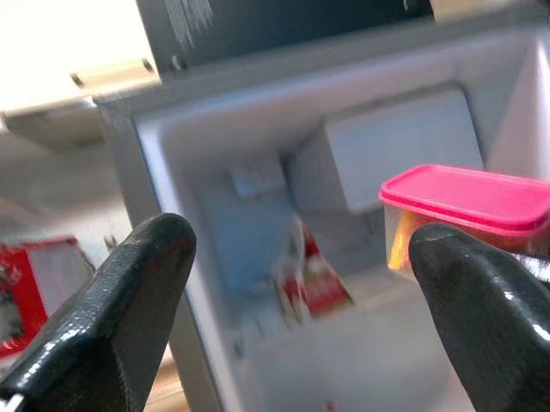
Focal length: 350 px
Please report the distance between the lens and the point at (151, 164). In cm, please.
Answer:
24.4 centimetres
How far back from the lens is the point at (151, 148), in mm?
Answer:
242 millimetres
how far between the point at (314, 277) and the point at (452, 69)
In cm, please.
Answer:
23.8 centimetres
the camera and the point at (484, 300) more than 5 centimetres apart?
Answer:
yes
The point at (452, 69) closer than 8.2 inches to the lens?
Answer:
no
